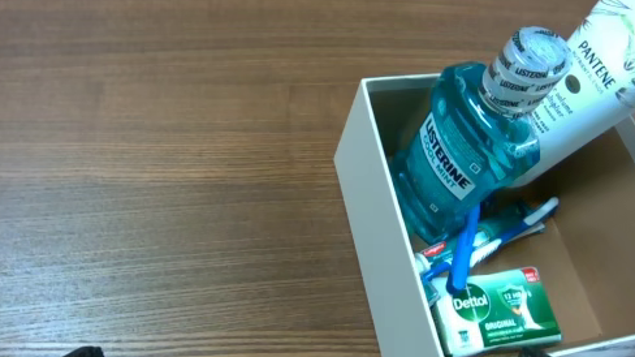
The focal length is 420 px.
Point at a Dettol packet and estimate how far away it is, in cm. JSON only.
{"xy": [497, 315], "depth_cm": 29.4}
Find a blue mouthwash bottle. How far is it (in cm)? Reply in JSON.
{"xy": [471, 150], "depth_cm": 23.7}
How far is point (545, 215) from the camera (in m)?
0.344
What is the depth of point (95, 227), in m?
0.314
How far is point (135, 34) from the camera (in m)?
0.390
